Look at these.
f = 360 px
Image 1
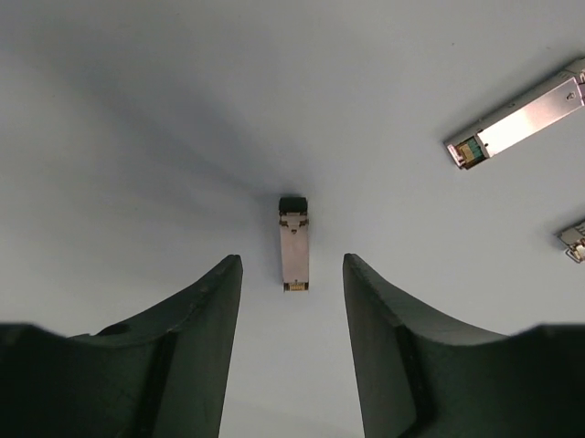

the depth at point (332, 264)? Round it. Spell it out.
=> Seven inches.
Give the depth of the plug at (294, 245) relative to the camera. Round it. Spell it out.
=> Seven inches.
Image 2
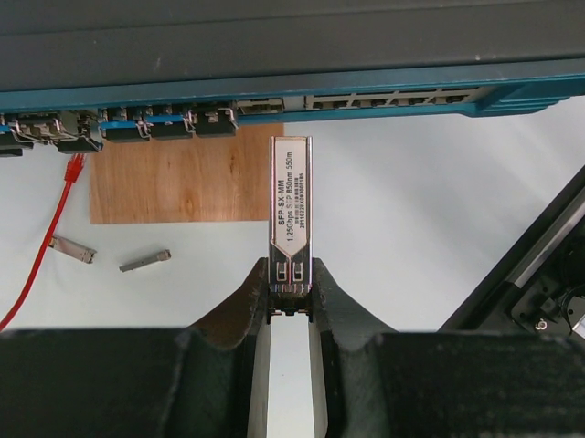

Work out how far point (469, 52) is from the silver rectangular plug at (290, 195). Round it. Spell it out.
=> Three inches.
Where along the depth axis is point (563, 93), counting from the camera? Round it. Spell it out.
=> Five inches.
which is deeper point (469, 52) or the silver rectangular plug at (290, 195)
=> The silver rectangular plug at (290, 195).
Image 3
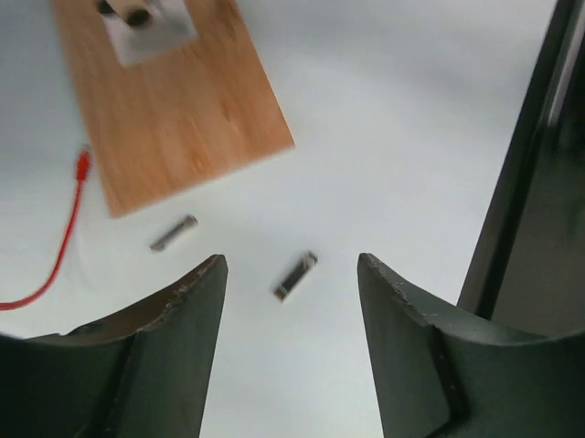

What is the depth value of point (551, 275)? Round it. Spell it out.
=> Fourteen inches.
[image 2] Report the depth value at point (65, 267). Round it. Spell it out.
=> Sixteen inches.
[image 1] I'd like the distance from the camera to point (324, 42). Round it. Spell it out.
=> Five inches.
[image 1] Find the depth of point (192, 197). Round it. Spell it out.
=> Seven inches.
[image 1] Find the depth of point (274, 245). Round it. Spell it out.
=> Seven inches.
